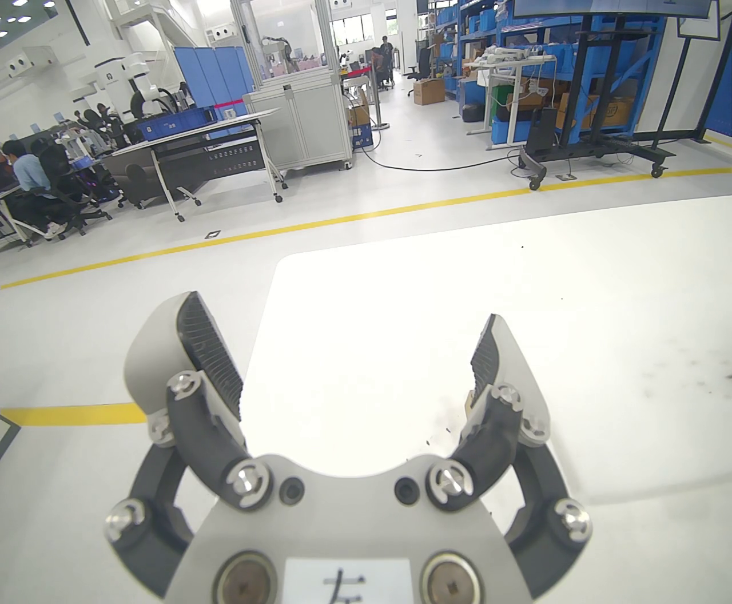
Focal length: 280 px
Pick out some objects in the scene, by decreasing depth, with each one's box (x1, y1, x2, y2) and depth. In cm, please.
black office chair: [406, 47, 431, 97], 571.8 cm
cardboard box: [413, 78, 445, 105], 524.0 cm
flat screen monitor: [416, 0, 429, 15], 501.0 cm
blue plastic bin: [352, 124, 373, 149], 360.8 cm
cardboard box: [348, 89, 370, 128], 346.3 cm
blue plastic bin: [479, 9, 496, 31], 313.5 cm
white desk: [464, 54, 556, 150], 289.3 cm
blue plastic bin: [491, 117, 530, 144], 263.4 cm
white folding table: [112, 108, 287, 222], 260.6 cm
blue plastic bin: [139, 108, 217, 141], 218.2 cm
cardboard box: [556, 93, 634, 129], 208.9 cm
black monitor stand: [519, 15, 674, 190], 196.9 cm
white desk: [241, 197, 732, 604], 30.6 cm

